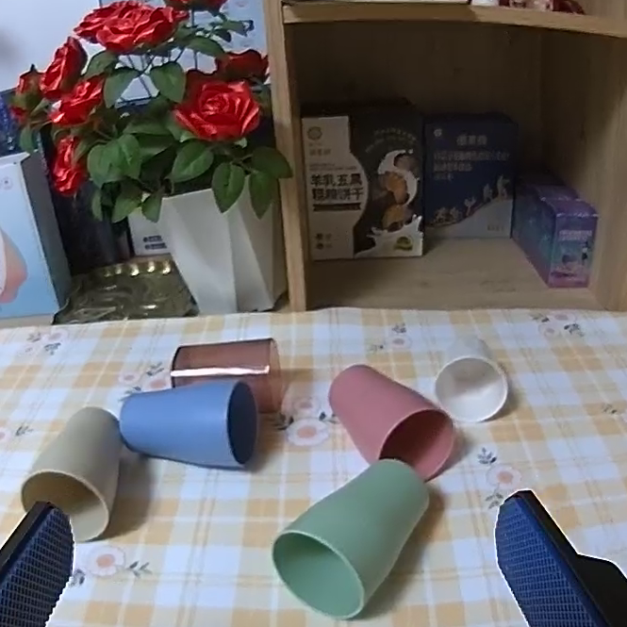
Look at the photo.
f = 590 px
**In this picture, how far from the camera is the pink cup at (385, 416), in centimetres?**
43.4 cm

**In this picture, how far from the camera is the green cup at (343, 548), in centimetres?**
32.9 cm

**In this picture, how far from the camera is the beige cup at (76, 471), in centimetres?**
40.2 cm

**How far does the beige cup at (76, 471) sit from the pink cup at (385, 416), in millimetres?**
233 mm

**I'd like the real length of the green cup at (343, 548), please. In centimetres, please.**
11.9 cm

